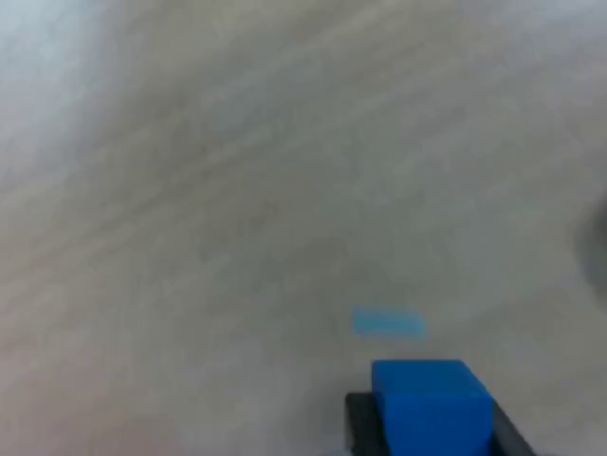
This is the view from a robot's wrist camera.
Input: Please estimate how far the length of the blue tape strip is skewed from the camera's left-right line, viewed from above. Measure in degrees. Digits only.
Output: 3
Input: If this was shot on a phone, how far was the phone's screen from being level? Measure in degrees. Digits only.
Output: 9
